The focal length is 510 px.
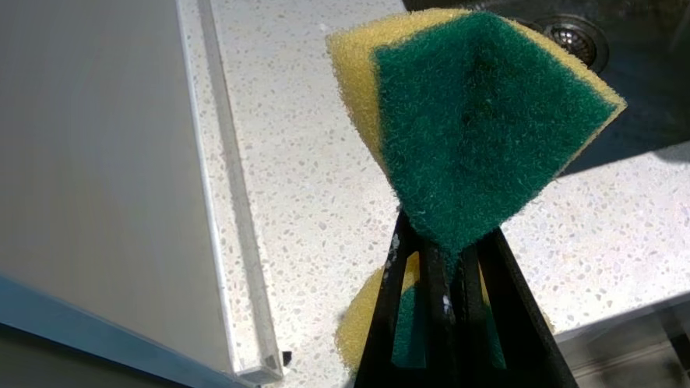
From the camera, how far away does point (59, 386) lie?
18.0 cm

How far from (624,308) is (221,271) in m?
0.240

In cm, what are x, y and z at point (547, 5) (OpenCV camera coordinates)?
(28.1, -26.2, 69.2)

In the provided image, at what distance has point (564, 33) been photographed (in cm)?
66.6

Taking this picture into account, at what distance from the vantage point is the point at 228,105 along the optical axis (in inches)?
15.42

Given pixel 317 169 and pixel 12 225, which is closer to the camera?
pixel 12 225

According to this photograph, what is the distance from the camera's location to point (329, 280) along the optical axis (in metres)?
0.323

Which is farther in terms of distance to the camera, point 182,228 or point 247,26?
point 247,26

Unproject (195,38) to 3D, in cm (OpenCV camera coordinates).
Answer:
(-10.3, -10.9, 37.7)

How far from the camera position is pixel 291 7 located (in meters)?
0.445

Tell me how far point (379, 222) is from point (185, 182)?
0.125 meters

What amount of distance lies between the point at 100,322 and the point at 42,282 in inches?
1.09

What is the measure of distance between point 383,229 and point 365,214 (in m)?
0.017

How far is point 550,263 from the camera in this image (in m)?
0.307

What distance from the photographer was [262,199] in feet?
1.174

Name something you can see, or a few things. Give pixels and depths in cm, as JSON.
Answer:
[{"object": "sink basin", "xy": [680, 70], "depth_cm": 62.6}, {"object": "speckled counter", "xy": [305, 180], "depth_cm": 36.1}]

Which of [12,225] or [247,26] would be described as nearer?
[12,225]

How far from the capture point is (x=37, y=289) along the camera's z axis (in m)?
0.130
